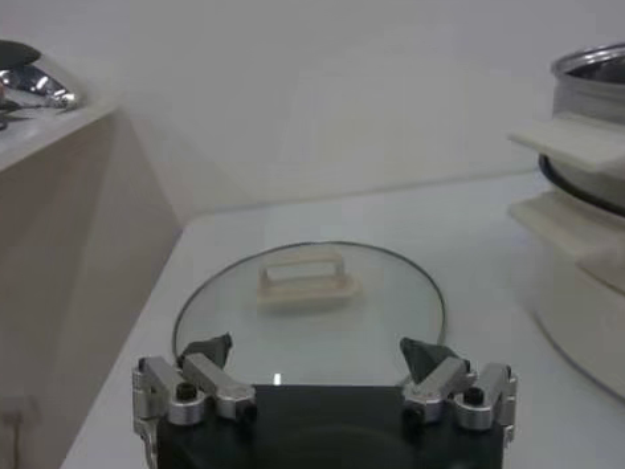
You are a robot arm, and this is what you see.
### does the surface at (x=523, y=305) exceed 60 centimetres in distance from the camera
no

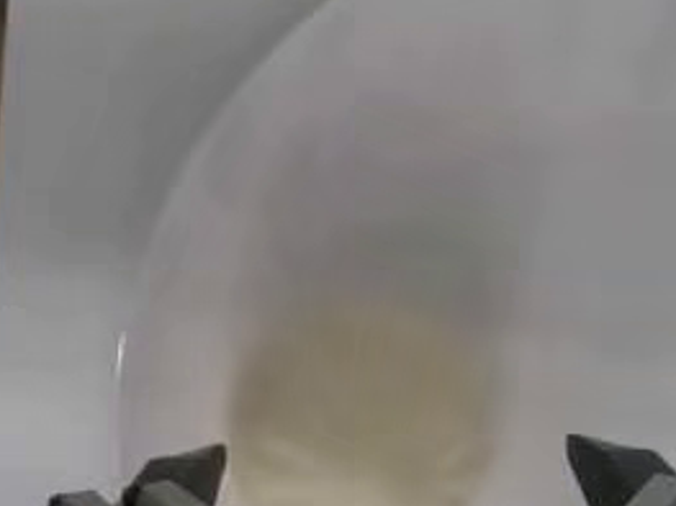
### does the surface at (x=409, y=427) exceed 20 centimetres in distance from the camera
yes

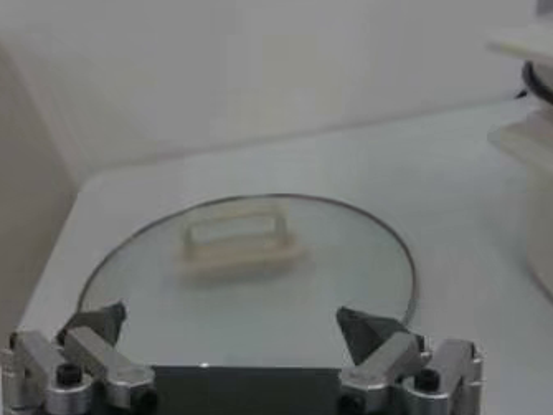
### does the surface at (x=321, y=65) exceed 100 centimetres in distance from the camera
no

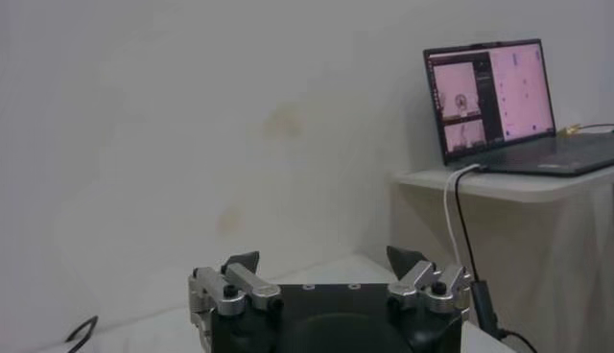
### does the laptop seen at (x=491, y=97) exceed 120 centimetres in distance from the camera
no

